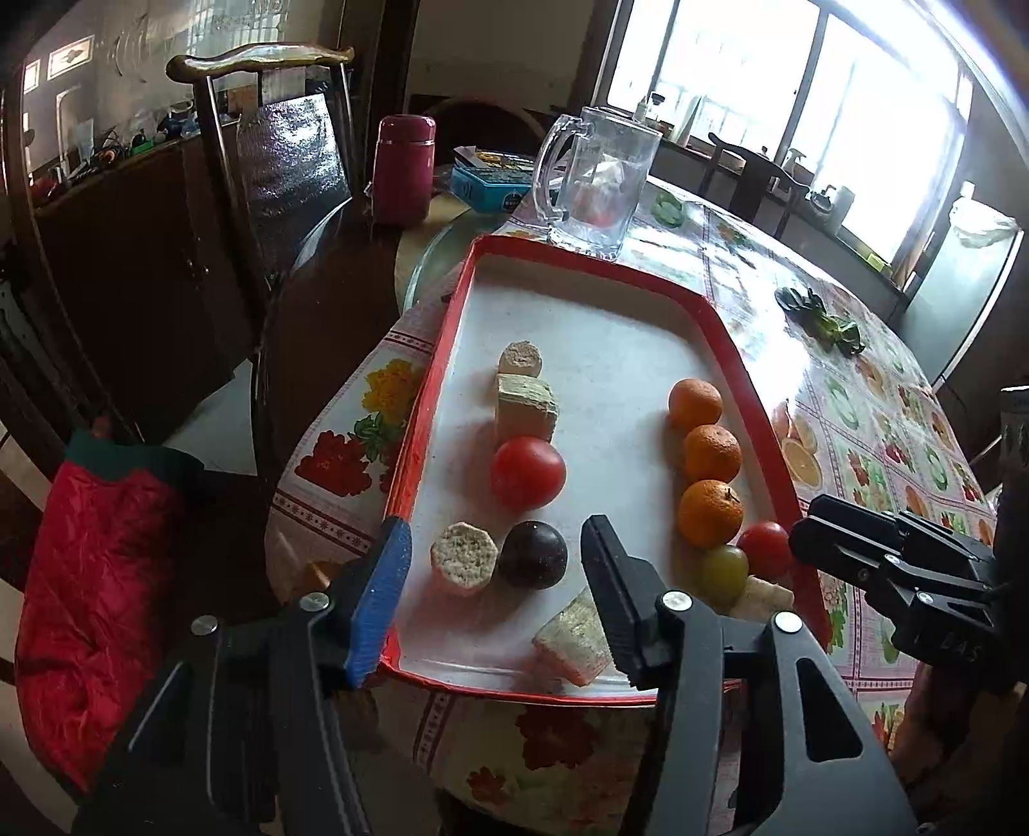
camera depth of the red tomato seen at (527, 471): 16.0 cm
estimated width of the red tomato seen at (527, 471): 3.3 cm
farther one between the red-rimmed tray seen at (616, 332) and the blue box seen at (487, 190): the blue box
Euclidean distance the red tomato seen at (527, 471) to the red-rimmed tray seen at (616, 332): 17.1 cm
